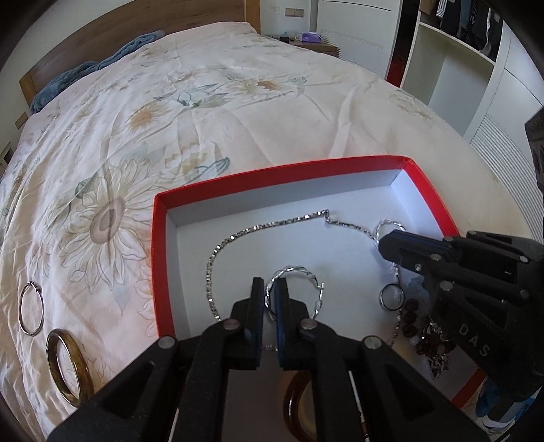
Operator: What's the depth to the spot at pixel (404, 313)?
Robot: 119 mm.
Operator: How far does the camera sit from the spot at pixel (120, 157)?
Robot: 194 mm.
Operator: what is distance of the spot at pixel (327, 271) to the camera
Robot: 132 mm.
Operator: Not the pixel distance, the real one: how far is the spot at pixel (238, 374) from the spot at pixel (404, 313)?
Robot: 119 mm.
